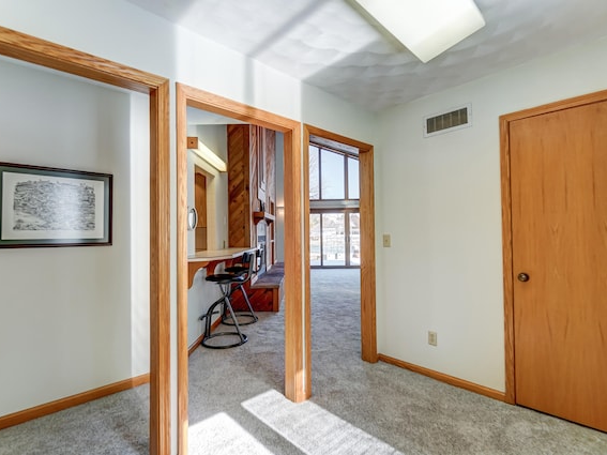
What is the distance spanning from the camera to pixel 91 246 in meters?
2.37

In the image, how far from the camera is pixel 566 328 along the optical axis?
6.32 ft

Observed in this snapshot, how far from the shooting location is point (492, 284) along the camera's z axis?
226 cm

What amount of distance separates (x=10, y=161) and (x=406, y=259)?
310cm

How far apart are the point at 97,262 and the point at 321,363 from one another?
2.12 m

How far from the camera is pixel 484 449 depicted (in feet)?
5.52

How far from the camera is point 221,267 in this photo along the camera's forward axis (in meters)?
4.46

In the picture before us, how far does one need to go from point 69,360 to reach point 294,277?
1754 mm

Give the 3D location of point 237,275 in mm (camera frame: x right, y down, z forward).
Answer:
(-768, 561, 3536)

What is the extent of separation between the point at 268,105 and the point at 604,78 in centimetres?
210

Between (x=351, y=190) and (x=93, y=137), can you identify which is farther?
(x=351, y=190)

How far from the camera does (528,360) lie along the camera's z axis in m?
2.08

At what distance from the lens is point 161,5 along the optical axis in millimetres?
1527

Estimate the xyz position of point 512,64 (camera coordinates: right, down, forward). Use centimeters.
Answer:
(148, -115, 211)

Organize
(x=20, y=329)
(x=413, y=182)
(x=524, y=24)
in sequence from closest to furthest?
(x=524, y=24)
(x=20, y=329)
(x=413, y=182)

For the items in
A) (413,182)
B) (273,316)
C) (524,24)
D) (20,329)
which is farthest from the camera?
(273,316)

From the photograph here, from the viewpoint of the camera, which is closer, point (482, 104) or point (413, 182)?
point (482, 104)

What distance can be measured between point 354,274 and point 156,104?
853 centimetres

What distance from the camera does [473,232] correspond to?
2.36 metres

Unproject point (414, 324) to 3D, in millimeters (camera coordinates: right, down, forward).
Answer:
(1018, 888, 2737)

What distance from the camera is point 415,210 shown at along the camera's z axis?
2.73 metres

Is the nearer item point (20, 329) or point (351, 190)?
point (20, 329)

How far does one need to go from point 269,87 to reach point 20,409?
273 centimetres
